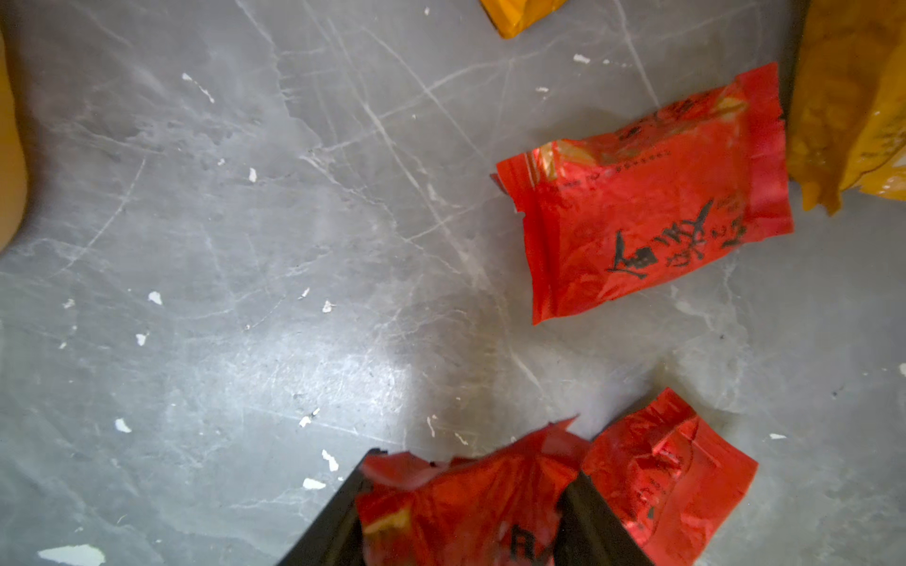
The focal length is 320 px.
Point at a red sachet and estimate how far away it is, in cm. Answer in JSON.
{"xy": [640, 201], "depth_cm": 9.8}
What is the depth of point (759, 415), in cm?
15.4
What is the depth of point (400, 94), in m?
0.116
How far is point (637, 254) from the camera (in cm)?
10.1
